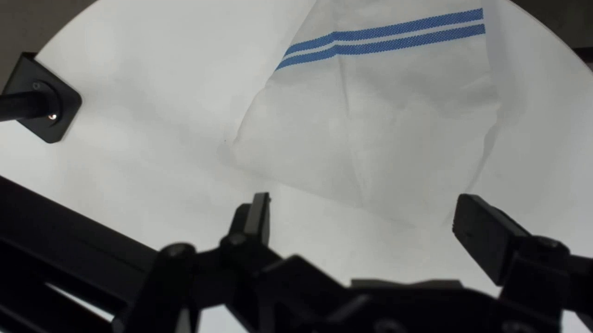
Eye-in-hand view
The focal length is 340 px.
* **the spot at (90, 227) depth estimate:** 0.243 meters
* **the spot at (66, 153) camera depth:** 0.456 meters
* **farthest of the spot at (81, 138) and the spot at (15, 190):** the spot at (81, 138)
* **distance from camera to the spot at (289, 181):** 0.402 meters
* **camera-to-spot at (331, 207) distance:** 0.425 meters
* **depth reading for the spot at (110, 54):** 0.413 meters
